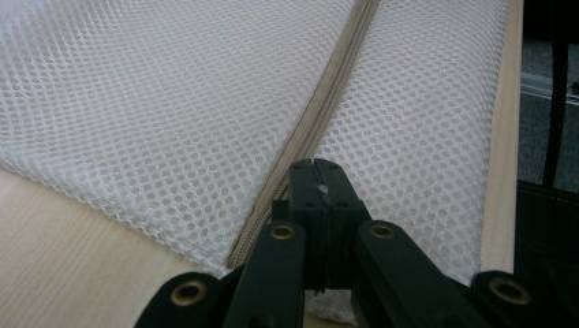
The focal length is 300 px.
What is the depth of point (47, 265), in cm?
10.8
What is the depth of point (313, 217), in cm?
7.6
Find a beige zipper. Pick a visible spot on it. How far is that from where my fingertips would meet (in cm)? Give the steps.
Where the fingertips would meet: pixel (314, 183), depth ≈ 11.4 cm
Beige zipper: pixel (321, 116), depth ≈ 12.3 cm
Ahead = object depth - fingertip depth = 12.3 - 11.4 = 0.9 cm
Right of the fingertips ≈ 0.4 cm
Down from the fingertips ≈ -2.7 cm
Distance = √(ahead² + right² + down²) = √(0.9² + 0.4² + (-2.7)²) = 2.9 cm
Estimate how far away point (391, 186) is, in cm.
10.1
